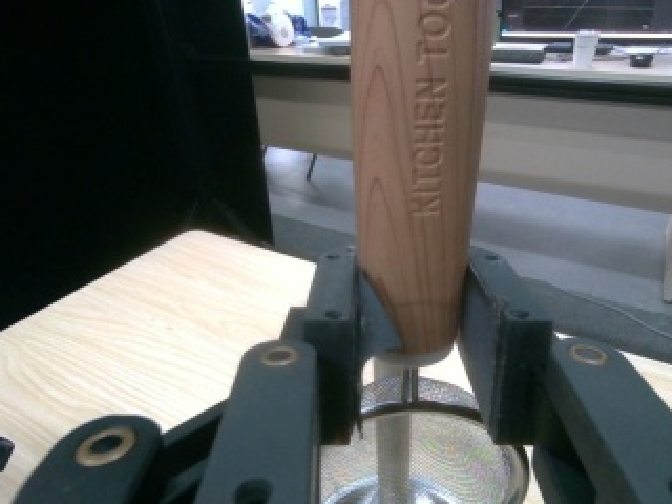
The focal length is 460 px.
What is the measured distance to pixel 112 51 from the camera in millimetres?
1198

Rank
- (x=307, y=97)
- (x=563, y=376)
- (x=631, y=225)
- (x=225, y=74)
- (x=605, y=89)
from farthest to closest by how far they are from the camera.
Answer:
1. (x=631, y=225)
2. (x=307, y=97)
3. (x=225, y=74)
4. (x=605, y=89)
5. (x=563, y=376)

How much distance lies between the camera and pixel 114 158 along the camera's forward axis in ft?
4.17

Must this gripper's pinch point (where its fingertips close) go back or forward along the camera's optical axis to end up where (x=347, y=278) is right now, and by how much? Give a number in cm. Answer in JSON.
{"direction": "back", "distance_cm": 2.2}

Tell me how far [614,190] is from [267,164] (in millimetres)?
2162

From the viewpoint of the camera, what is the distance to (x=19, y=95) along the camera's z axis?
1059mm

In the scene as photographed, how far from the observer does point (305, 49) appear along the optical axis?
211.7 centimetres

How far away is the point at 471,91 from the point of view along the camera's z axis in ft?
0.25

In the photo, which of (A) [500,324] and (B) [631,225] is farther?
(B) [631,225]

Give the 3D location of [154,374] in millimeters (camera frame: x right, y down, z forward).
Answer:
(-190, 130, 492)

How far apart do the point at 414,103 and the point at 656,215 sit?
286.3 centimetres

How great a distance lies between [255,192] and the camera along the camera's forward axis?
5.337ft

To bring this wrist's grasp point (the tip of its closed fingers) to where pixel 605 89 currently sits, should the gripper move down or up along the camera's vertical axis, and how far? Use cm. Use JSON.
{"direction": "up", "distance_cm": 38.6}

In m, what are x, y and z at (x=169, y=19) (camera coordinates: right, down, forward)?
(-0.442, -0.618, 1.240)

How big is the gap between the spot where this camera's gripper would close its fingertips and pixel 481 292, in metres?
0.03

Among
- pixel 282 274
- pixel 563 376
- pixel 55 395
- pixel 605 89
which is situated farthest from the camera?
pixel 605 89

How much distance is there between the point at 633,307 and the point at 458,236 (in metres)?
2.07

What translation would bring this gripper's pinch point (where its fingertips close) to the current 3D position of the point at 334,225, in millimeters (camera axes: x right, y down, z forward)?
(-17, -144, 2250)

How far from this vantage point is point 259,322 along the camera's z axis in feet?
1.82

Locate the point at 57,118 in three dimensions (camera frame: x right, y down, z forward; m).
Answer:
(-0.666, -0.320, 1.134)

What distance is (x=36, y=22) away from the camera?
1.05 meters

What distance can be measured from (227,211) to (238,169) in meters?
0.15

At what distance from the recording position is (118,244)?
133.5cm

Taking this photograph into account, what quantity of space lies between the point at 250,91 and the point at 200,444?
150.5cm

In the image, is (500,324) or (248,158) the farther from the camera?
(248,158)

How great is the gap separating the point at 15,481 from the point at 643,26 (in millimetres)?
2629

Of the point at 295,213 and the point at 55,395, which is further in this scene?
the point at 295,213
